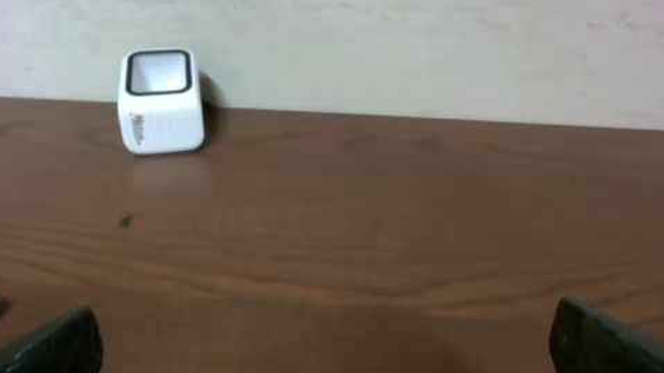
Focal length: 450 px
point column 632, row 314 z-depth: 0.324 metres
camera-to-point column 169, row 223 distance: 0.391 metres
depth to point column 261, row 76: 0.584 metres
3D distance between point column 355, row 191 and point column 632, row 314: 0.243 metres
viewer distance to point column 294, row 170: 0.477 metres
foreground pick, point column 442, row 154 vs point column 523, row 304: Point column 523, row 304
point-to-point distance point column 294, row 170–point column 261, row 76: 0.175 metres
